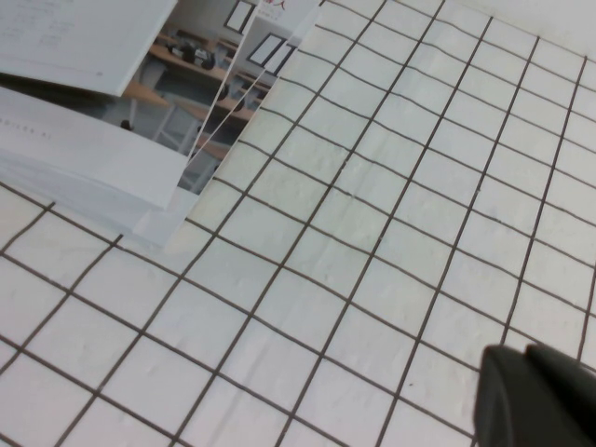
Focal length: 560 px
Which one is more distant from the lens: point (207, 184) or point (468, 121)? Point (468, 121).
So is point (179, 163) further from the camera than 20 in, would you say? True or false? False.
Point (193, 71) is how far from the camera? 16.4 in.
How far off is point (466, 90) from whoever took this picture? 18.9 in.
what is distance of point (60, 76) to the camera 14.3 in.
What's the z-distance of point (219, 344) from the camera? 12.7 in.
